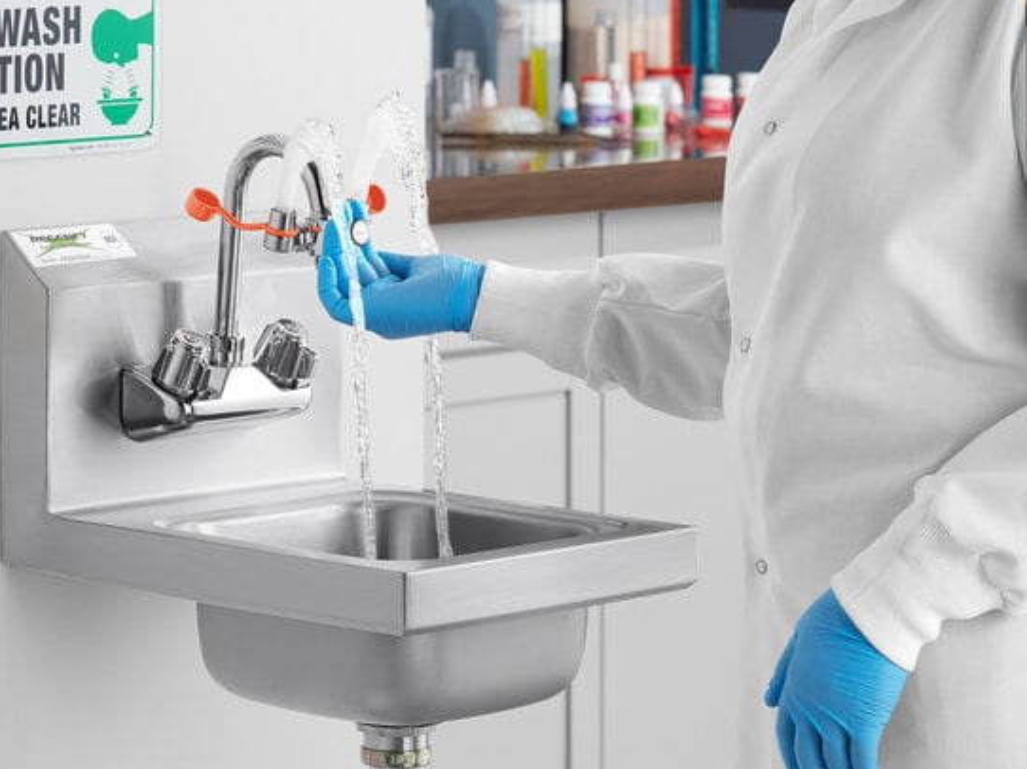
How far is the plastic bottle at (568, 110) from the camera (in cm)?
523.7
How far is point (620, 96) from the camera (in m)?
5.316
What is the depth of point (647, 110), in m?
5.205
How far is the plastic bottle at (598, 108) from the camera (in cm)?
519.7
